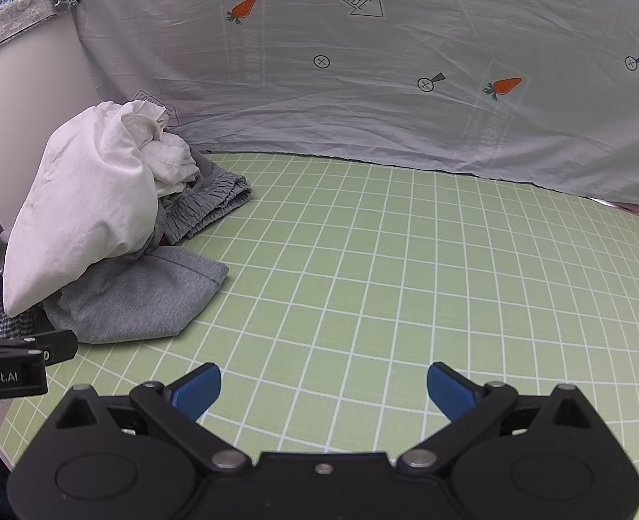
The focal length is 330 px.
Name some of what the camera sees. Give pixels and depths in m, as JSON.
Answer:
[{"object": "white garment", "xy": [84, 218], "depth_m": 0.271}, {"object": "grey garment", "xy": [145, 296], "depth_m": 0.330}]

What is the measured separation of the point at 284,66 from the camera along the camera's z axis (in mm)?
539

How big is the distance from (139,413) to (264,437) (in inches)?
7.76

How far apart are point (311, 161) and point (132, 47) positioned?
0.511 m

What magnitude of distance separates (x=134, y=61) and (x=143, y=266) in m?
0.543

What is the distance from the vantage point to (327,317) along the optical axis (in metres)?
0.328

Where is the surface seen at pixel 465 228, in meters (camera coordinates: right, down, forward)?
(0.202, -0.047, 0.422)

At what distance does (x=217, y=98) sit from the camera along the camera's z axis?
0.620m

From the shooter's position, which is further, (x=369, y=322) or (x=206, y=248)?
(x=206, y=248)

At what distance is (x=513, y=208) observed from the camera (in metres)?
0.456

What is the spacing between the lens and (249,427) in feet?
0.807

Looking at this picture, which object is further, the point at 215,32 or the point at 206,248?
the point at 215,32

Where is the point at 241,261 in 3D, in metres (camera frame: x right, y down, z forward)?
(-0.098, 0.001, 0.402)

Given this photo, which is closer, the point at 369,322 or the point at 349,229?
the point at 369,322

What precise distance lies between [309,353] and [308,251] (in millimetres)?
146

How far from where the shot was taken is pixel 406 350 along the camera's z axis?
0.292 metres

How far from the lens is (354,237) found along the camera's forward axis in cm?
41.9

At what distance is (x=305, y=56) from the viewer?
51.5 cm
